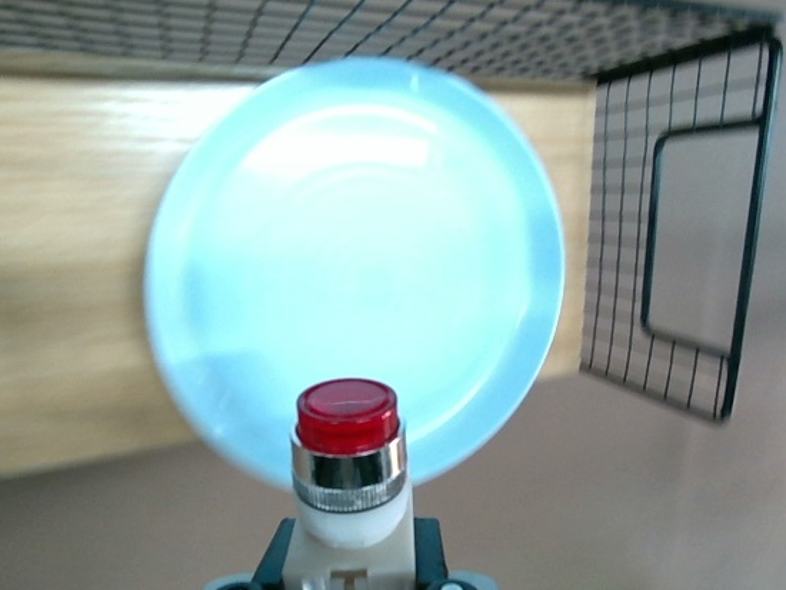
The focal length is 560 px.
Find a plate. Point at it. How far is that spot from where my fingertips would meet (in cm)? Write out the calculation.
Where the fingertips would meet: pixel (359, 551), depth ≈ 16.4 cm
Plate: pixel (359, 225), depth ≈ 24.9 cm
Forward = object depth - fingertip depth = 24.9 - 16.4 = 8.5 cm
Right of the fingertips ≈ -0.5 cm
Down from the fingertips ≈ -11.5 cm
Distance = sqrt(forward^2 + right^2 + down^2) = sqrt(8.5^2 + (-0.5)^2 + (-11.5)^2) = 14.3 cm
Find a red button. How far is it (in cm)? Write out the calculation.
Pixel: (347, 415)
Edge pixels: (299, 417), (398, 417)
Apparent span = 398 - 299 = 99 px
Actual span ≈ 2.1 cm
Distance = focal length * actual span / apparent span = 560 * 2.1 / 99 = 11.9 cm
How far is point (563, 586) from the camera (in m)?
0.60
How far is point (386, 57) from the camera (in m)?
0.23
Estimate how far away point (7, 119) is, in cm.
19.2
